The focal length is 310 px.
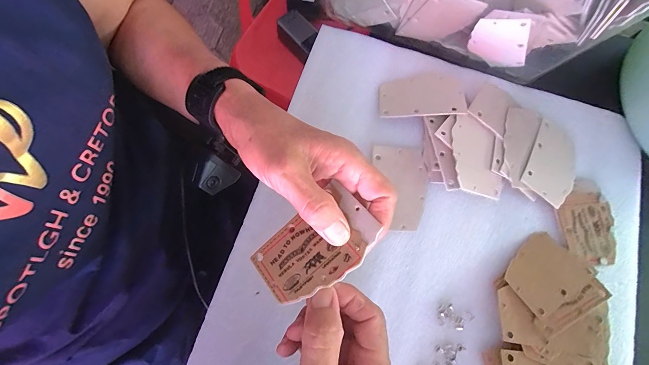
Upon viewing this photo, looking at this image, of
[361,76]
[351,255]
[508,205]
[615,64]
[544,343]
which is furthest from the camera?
[615,64]

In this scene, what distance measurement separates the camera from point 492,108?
313mm

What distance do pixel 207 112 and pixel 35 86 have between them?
0.315 feet

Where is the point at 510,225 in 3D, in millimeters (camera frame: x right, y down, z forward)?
(181, 42, 297)

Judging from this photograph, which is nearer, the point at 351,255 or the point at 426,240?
the point at 351,255

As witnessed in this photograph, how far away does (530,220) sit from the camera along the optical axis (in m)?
0.299

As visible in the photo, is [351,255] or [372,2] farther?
[372,2]

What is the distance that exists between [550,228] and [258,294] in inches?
11.26

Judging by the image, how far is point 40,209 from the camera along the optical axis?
19.3cm

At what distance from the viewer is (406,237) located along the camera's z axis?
0.291 meters

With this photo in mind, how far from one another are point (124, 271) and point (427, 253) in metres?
0.285

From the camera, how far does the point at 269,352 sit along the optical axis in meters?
0.260

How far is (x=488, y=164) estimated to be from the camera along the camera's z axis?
298mm

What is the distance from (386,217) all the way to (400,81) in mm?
187

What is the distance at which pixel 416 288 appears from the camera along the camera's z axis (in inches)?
11.03

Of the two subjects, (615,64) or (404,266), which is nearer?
(404,266)

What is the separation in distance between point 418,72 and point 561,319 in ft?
0.879

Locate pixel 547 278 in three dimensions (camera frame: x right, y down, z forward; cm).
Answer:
(20.3, 8.7, 27.7)

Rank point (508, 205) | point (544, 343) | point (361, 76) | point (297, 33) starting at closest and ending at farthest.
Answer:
1. point (544, 343)
2. point (508, 205)
3. point (361, 76)
4. point (297, 33)

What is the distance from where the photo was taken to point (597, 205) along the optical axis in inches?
12.03

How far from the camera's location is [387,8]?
312 millimetres

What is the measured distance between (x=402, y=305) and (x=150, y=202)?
10.29 inches

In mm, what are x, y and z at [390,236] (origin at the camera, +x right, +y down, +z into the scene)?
(63, 51, 290)
